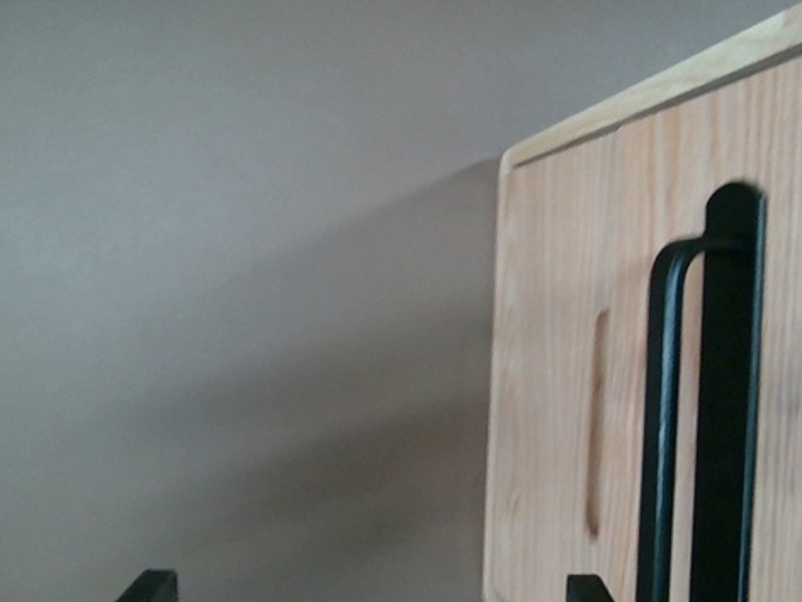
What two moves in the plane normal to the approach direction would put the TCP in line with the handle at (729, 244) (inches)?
right by 4.9; up by 2.9
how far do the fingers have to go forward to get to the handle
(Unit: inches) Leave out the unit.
3.2
